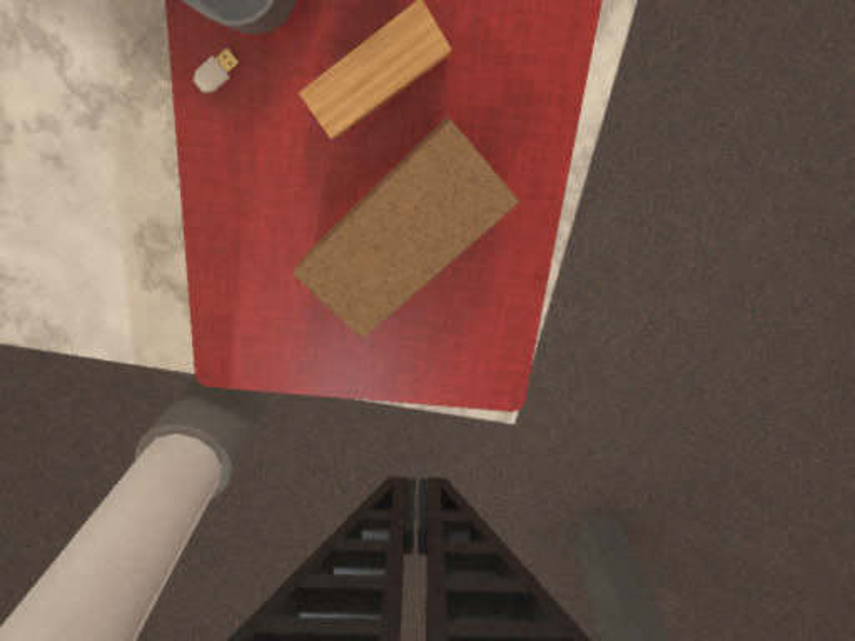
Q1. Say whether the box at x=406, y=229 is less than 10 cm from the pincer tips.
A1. No

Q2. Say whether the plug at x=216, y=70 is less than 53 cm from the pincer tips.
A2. Yes

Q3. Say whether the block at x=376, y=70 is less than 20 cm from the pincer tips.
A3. No

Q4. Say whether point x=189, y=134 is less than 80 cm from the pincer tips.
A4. Yes

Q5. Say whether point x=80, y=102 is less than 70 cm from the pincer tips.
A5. Yes

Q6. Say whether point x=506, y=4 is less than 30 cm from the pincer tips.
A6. No

